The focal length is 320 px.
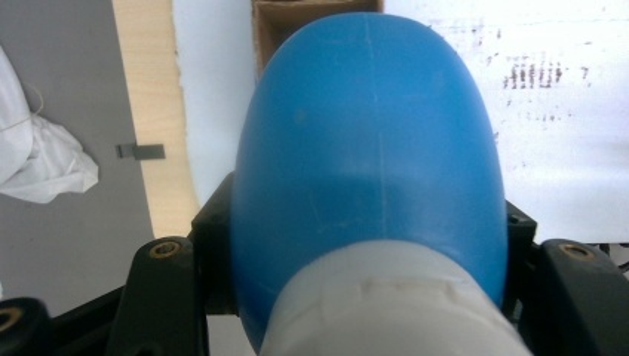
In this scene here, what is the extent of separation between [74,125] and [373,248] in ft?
4.485

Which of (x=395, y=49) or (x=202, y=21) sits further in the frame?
(x=202, y=21)

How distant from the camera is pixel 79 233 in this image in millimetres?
1224

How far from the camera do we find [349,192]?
0.067 metres

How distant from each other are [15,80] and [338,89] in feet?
4.681

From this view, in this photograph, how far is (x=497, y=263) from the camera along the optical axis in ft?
0.244

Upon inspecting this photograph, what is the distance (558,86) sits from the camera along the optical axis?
0.410m

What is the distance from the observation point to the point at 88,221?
3.969 feet

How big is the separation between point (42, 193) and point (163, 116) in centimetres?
105.3

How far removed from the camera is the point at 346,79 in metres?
0.073

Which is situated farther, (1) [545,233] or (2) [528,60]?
(1) [545,233]

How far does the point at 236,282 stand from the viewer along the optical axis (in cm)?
7.7

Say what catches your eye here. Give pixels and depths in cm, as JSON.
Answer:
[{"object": "bottle", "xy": [371, 149], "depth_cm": 6.8}]

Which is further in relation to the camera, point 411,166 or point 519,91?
point 519,91

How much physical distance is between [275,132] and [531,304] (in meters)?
0.072

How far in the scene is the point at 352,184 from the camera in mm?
67

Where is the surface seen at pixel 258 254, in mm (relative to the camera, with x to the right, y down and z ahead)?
(-12, 17, 71)

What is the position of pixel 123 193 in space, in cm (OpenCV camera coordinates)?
(-70.3, 5.6, 117.8)
